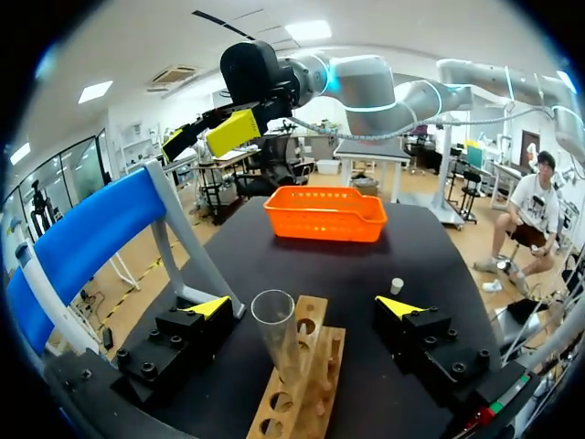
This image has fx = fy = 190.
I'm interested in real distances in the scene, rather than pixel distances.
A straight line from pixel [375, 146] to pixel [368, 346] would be 6.9 ft long.
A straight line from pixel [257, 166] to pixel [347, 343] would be 9.8 ft long.
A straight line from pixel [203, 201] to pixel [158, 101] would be 11.8 ft long.
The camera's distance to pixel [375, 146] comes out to 6.2 ft.
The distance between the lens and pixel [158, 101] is 10.2 ft.
